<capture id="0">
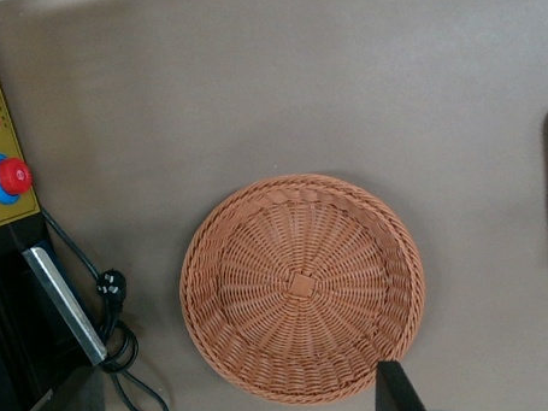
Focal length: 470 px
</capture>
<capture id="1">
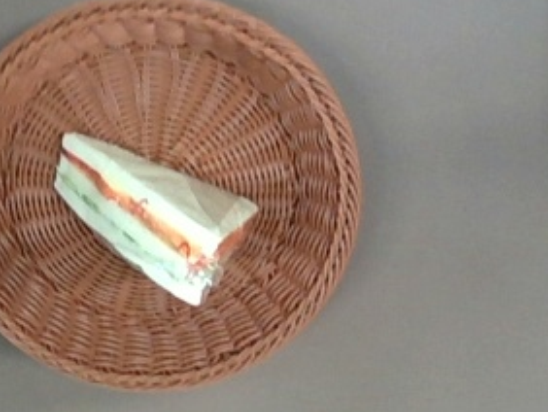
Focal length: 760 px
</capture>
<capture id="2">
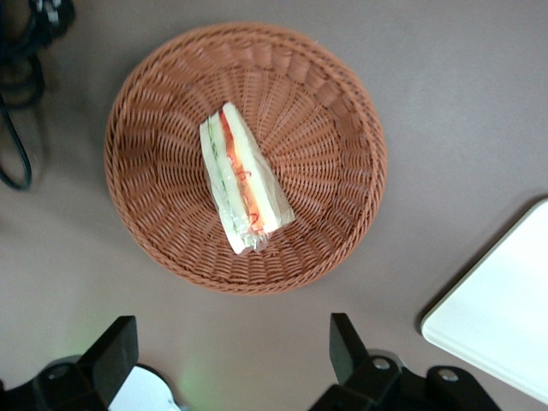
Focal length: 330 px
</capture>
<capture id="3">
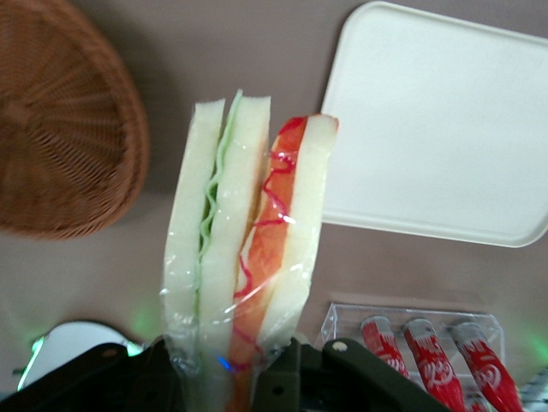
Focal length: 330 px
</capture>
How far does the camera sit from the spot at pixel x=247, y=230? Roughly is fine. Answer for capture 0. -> 59 centimeters
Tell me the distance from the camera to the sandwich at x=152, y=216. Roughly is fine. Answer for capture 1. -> 48 centimeters
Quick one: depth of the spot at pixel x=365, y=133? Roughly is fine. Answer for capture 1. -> 59 centimeters
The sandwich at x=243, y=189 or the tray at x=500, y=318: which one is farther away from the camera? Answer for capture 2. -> the tray
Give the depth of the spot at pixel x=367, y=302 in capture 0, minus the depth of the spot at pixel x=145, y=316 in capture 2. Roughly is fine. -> 11 centimeters
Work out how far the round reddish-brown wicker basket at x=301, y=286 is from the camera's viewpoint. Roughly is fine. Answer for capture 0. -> 59 centimeters
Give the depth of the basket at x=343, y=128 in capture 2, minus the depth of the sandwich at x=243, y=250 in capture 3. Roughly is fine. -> 25 centimeters
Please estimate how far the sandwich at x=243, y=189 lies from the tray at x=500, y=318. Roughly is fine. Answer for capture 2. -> 44 centimeters
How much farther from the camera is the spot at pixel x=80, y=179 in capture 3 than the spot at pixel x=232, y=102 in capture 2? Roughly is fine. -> 5 centimeters
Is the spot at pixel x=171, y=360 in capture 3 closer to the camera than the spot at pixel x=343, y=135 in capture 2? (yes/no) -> yes
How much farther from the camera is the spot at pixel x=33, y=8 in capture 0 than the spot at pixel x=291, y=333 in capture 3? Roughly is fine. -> 45 centimeters
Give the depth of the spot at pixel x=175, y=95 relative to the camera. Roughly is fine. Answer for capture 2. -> 36 centimeters
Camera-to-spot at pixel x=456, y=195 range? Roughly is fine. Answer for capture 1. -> 62 centimeters
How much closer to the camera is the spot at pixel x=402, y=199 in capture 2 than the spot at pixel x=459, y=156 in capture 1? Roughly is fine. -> 19 centimeters
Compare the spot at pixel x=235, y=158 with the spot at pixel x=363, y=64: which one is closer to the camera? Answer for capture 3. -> the spot at pixel x=235, y=158
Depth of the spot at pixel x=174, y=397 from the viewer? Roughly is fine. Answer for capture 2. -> 55 centimeters
